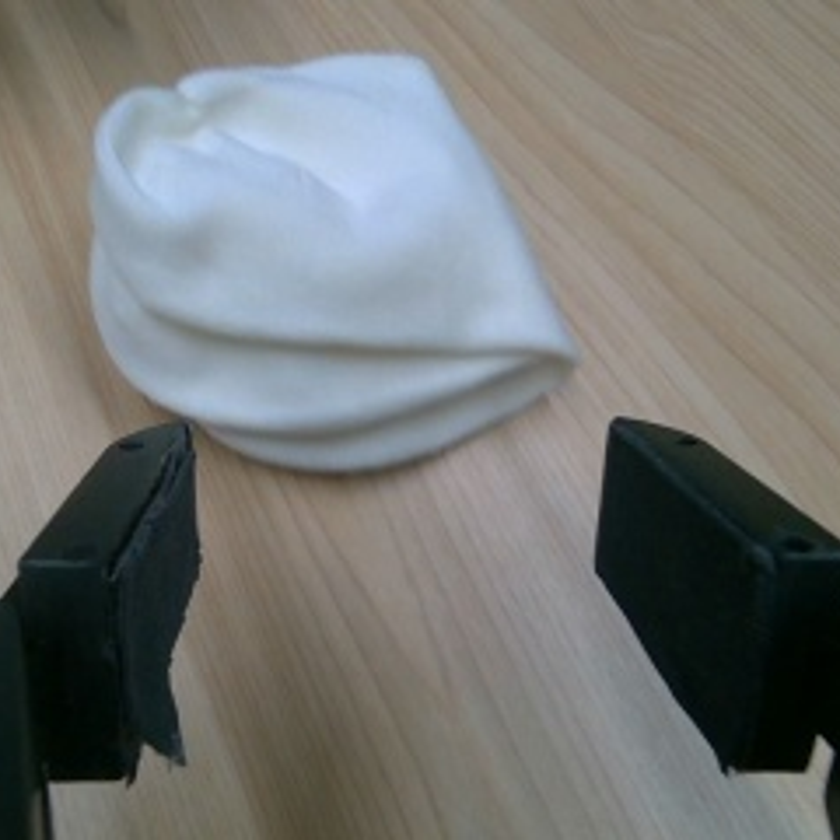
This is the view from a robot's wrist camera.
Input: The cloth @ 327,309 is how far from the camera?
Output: 14.6 centimeters
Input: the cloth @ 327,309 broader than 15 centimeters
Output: nope
